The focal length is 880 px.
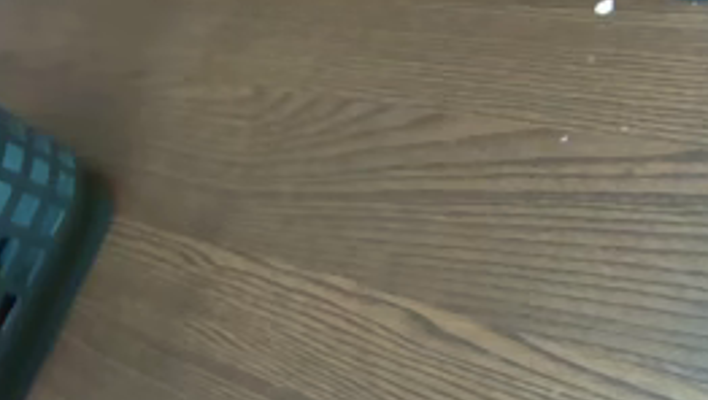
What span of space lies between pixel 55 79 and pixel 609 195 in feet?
1.936

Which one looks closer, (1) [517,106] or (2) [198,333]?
(1) [517,106]

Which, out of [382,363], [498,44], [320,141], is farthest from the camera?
[320,141]

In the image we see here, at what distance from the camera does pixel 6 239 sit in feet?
2.233

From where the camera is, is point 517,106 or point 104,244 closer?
point 517,106

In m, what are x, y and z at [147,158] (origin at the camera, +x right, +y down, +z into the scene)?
(-0.159, -0.035, 0.741)

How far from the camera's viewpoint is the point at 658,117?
467 millimetres

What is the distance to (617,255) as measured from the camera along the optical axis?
454 mm

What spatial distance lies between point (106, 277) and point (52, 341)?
6.3 cm

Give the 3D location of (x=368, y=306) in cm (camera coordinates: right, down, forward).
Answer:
(1.2, 6.4, 54.7)

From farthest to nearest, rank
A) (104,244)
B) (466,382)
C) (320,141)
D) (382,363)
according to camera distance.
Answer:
1. (104,244)
2. (320,141)
3. (382,363)
4. (466,382)

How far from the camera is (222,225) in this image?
65.6 cm

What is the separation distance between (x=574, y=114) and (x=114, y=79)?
46.1cm

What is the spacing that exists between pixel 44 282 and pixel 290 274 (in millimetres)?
217

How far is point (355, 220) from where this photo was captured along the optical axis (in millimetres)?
579

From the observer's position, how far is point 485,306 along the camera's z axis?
0.495 metres

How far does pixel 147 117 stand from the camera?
76.3 centimetres

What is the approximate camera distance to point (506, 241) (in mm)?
501

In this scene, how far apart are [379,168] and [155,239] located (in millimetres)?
203

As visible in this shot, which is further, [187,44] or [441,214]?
[187,44]

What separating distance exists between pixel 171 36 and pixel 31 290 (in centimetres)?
23.7

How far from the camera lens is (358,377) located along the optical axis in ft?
1.747

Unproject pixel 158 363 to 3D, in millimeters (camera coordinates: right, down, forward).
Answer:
(-129, 110, 642)
